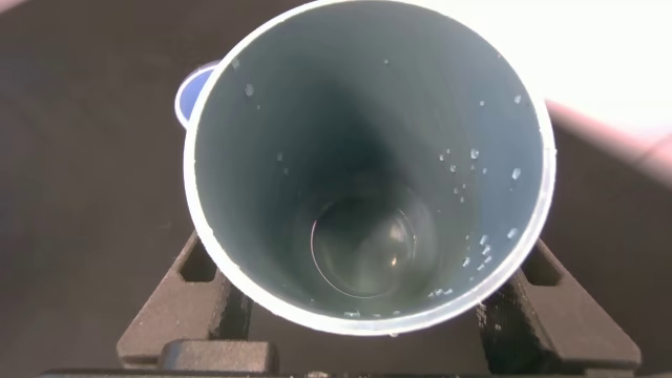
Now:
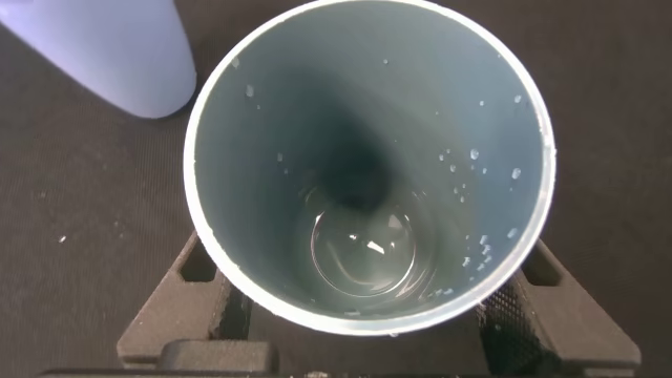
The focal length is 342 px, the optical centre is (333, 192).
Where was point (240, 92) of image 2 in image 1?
on the gripper
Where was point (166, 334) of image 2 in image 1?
on the gripper
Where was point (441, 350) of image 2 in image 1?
[407, 360]
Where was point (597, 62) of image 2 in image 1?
hidden
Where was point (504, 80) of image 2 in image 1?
on the gripper
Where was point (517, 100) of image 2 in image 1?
on the gripper
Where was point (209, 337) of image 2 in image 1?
on the gripper
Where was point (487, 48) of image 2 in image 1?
on the gripper
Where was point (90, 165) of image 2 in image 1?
hidden
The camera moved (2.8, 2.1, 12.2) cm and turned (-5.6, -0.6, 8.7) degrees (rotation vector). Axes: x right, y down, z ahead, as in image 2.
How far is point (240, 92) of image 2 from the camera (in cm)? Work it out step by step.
Same point in image 1: it moves with the camera, so can't triangulate
Depth ~ 9.5 cm
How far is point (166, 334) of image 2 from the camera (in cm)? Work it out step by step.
Same point in image 1: it moves with the camera, so can't triangulate
Depth ~ 7.6 cm
